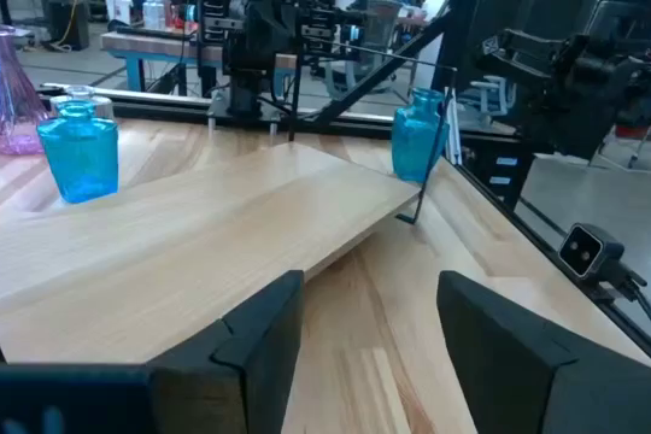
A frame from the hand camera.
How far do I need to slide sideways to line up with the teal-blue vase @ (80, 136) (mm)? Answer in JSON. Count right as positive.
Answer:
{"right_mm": -263}
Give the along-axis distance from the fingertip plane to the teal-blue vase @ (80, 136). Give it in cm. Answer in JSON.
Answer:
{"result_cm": 28.0}
